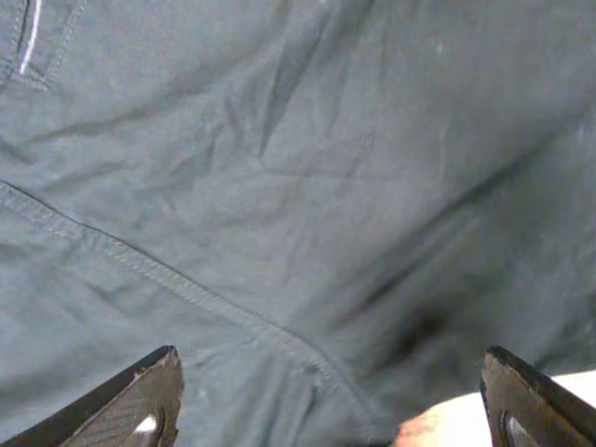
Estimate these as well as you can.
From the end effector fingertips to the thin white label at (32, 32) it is 23 cm.
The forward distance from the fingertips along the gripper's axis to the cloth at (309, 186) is 15 cm.
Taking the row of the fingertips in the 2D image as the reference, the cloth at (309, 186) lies above it.
